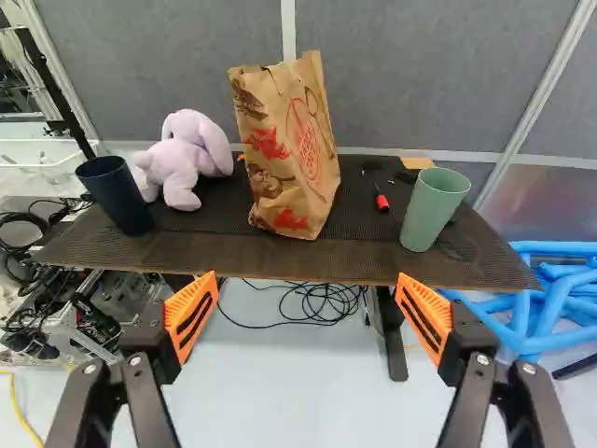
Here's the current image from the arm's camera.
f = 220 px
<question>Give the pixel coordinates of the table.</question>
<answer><363, 215></answer>
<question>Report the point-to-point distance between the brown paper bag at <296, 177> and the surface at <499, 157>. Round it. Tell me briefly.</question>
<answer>It comes to 1.02 meters.</answer>
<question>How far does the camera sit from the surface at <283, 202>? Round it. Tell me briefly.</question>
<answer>0.44 meters from the camera.</answer>
